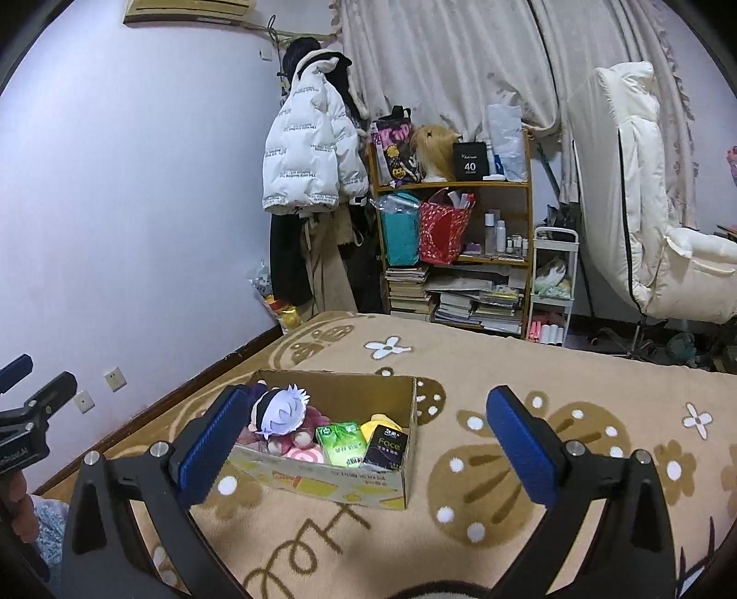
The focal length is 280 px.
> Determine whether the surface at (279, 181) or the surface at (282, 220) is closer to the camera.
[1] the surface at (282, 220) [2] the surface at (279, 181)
[2]
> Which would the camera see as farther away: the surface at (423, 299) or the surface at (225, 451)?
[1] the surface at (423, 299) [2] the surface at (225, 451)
[1]
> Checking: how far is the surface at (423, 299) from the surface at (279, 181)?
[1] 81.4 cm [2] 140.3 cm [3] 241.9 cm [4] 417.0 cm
[1]
